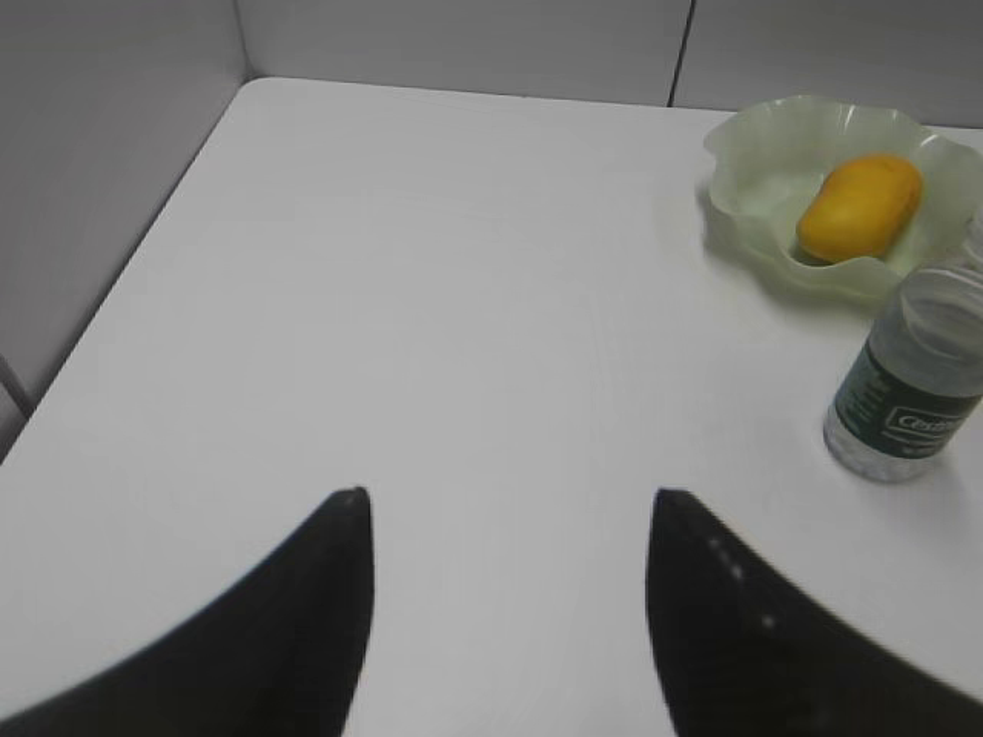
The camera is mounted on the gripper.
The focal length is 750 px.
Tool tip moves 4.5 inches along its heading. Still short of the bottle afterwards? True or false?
True.
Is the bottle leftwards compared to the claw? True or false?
False.
